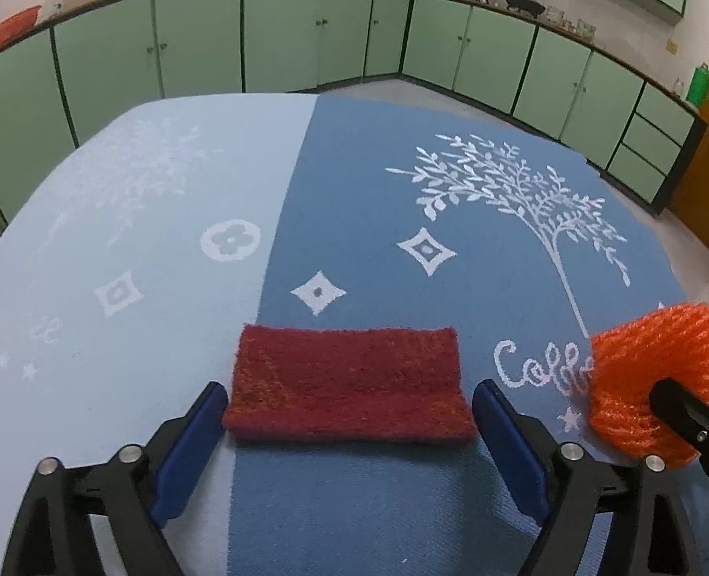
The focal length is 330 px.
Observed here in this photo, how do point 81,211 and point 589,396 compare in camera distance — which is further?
point 81,211

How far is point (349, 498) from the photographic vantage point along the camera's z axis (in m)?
0.09

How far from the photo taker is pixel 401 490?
9.7cm

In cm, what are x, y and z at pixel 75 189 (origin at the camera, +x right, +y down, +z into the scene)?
(-22.4, -8.0, 18.7)

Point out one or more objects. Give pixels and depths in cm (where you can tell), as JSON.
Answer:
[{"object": "blue tablecloth", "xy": [351, 184], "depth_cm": 20.5}, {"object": "orange net", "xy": [653, 371]}]

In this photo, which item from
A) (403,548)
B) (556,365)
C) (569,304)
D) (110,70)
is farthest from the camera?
(110,70)

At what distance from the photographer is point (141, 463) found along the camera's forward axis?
0.06 metres

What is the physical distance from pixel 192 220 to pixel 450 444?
17.1 centimetres

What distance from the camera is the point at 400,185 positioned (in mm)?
211

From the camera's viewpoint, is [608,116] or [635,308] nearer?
[635,308]

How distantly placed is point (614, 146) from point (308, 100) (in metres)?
2.04

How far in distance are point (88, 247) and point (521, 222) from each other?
27.9cm

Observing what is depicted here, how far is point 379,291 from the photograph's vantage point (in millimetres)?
152

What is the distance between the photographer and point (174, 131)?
0.806ft

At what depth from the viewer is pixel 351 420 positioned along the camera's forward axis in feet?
0.33

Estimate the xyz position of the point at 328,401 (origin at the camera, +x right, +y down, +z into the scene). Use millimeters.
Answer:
(-9, 38, 106)

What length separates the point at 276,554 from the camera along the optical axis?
0.08 metres

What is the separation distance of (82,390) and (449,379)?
0.15m
